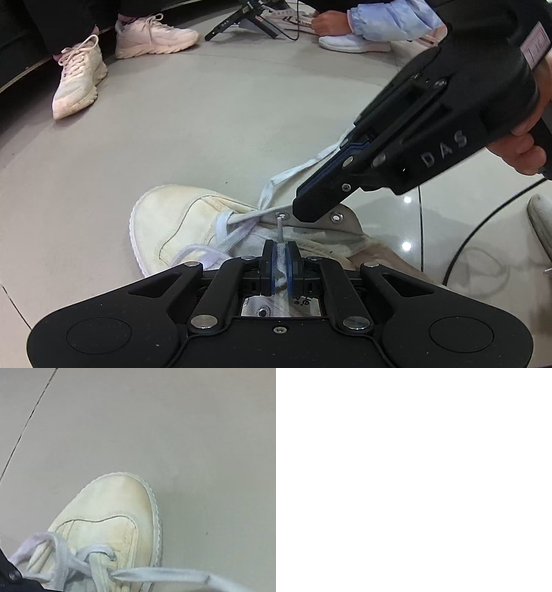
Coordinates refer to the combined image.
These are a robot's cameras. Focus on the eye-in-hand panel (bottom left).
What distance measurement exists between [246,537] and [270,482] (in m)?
0.064

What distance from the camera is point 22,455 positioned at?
396 millimetres

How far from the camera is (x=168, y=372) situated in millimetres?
447

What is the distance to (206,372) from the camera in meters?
0.424

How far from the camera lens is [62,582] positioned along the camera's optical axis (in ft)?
0.578

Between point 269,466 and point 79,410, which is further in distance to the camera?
point 79,410

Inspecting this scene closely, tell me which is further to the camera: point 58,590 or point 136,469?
point 136,469

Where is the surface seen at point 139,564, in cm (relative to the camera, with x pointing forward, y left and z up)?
(20.3, -0.1, -5.6)

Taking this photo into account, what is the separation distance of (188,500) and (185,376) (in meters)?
0.227

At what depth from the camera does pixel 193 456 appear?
0.313 metres

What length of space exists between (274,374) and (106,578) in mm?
363

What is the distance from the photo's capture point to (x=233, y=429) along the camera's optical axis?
12.90 inches

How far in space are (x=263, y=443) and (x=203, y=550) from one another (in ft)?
0.456

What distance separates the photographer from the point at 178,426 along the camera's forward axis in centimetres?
35.2

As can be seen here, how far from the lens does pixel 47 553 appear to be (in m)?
0.221

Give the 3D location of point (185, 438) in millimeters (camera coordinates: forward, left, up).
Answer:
(334, -51, 45)

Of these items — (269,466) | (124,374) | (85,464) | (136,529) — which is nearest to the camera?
(136,529)
